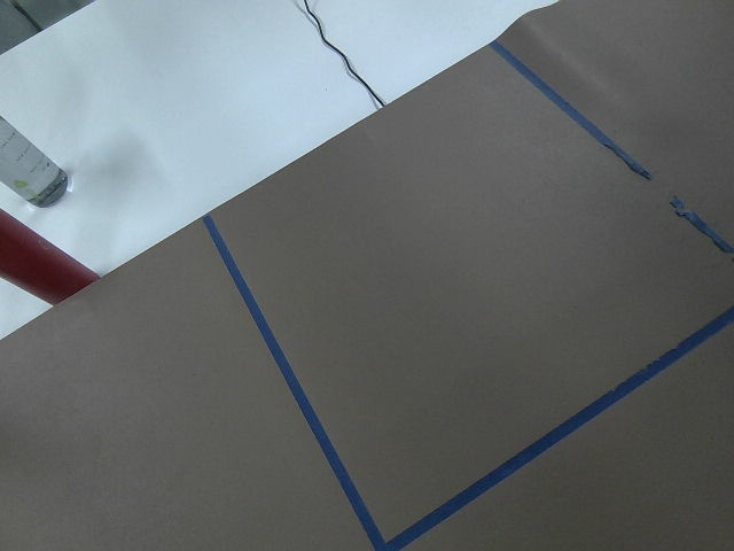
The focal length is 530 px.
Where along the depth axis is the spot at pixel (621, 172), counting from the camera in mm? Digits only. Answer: 540
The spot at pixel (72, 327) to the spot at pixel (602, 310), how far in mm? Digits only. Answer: 547
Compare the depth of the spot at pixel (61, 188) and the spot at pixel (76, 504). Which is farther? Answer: spot at pixel (61, 188)
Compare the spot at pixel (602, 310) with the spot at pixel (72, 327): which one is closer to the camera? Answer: spot at pixel (602, 310)
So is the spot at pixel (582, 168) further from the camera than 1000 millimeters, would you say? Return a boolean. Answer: false
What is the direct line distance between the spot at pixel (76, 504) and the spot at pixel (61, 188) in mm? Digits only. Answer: 521
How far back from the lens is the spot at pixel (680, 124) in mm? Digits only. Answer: 551
